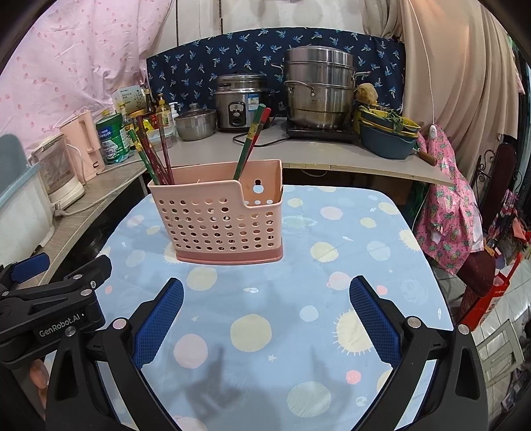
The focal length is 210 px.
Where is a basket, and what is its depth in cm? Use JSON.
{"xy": [218, 220], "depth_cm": 27.7}
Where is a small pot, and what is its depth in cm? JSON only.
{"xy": [196, 124], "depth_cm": 74.6}
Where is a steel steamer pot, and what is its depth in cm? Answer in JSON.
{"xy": [319, 75], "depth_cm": 55.3}
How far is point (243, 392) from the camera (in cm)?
17.4
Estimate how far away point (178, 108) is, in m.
1.02
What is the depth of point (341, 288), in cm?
27.7
